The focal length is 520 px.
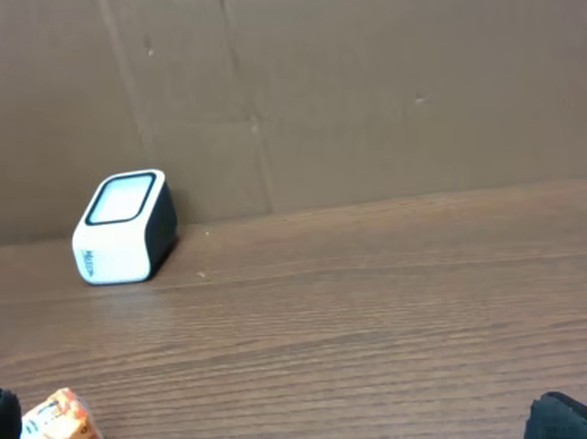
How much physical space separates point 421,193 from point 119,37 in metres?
0.404

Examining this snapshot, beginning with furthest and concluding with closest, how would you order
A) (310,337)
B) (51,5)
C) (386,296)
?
(51,5)
(386,296)
(310,337)

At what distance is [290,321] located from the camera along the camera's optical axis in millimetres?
441

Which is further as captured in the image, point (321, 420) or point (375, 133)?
point (375, 133)

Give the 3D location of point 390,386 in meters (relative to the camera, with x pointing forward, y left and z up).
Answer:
(0.349, -0.066, -0.114)

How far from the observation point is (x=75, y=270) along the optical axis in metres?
0.619

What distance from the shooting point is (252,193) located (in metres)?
0.663

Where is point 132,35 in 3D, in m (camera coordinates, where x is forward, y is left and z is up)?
(0.597, 0.188, 0.215)

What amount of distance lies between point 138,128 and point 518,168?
1.514 ft

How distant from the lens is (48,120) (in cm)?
66.4

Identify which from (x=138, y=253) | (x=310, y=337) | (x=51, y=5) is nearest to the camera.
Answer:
(x=310, y=337)

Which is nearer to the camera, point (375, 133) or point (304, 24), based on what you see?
point (304, 24)

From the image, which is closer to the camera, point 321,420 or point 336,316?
point 321,420

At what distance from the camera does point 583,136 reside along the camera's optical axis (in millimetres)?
568

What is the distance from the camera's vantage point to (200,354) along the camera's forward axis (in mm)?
423

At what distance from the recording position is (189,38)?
58.9 cm

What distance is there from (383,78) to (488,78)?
0.111 metres

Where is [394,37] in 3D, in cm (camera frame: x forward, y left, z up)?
(55.4, -10.8, 19.6)

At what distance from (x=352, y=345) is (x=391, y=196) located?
0.280m

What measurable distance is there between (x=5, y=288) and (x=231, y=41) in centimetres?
40.3

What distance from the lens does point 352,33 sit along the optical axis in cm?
55.9

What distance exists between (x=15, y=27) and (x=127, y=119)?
16.8 cm

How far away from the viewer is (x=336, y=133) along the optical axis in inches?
24.07
